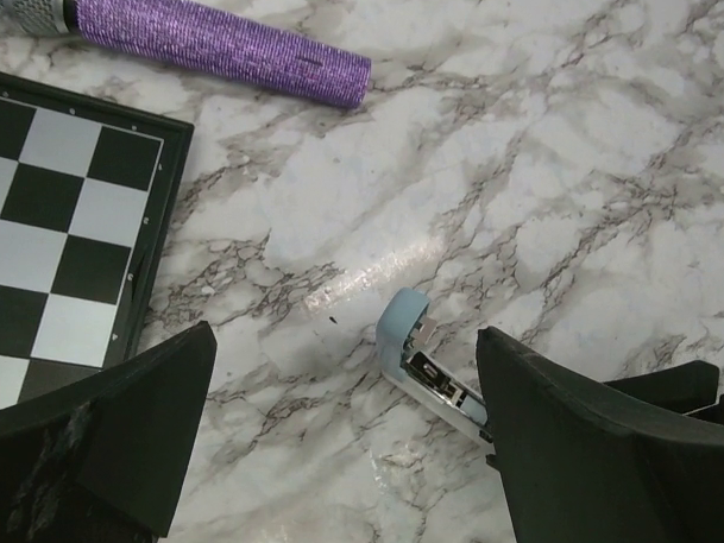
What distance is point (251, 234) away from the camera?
317mm

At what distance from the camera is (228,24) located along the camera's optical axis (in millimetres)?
300

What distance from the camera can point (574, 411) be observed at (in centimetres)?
8.0

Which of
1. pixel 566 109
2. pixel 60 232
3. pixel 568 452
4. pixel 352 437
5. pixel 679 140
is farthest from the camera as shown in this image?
pixel 679 140

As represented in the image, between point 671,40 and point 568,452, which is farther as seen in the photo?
point 671,40

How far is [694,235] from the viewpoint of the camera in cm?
42.4

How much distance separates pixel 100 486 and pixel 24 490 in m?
0.020

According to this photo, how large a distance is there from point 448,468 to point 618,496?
0.919 ft

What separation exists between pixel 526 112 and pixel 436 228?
0.140m

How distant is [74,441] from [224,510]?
237 millimetres

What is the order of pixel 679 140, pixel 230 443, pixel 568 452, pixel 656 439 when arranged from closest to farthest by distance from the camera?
pixel 656 439 < pixel 568 452 < pixel 230 443 < pixel 679 140

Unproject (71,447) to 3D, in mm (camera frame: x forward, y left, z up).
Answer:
(78, 49, -30)

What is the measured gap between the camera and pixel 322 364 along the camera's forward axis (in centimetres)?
31.3

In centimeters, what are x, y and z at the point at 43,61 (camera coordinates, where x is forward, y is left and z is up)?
(30.0, 20.6, 13.6)

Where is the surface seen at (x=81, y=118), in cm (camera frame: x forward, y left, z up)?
(28.2, 17.0, 9.3)

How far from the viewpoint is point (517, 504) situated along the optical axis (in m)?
0.109

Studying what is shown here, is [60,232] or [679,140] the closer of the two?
[60,232]

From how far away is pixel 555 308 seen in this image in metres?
0.370

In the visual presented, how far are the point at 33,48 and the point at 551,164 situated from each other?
1.273 feet

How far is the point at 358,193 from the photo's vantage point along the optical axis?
0.343 metres

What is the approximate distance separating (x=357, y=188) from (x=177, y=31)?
0.153 meters

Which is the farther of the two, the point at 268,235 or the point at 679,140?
the point at 679,140

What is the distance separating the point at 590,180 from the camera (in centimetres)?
40.3
